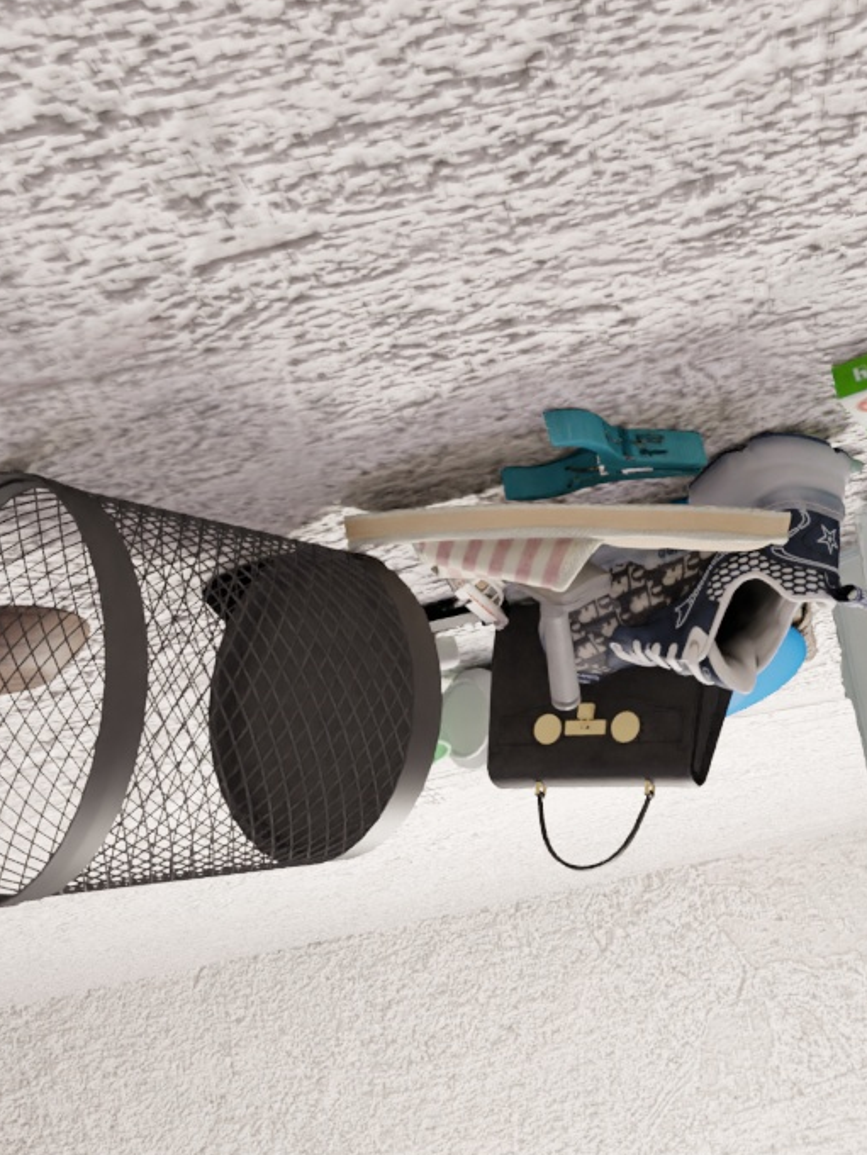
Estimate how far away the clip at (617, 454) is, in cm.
89.5
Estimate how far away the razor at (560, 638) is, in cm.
102.8
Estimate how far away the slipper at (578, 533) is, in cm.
91.6
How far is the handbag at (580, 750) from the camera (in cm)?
113.2
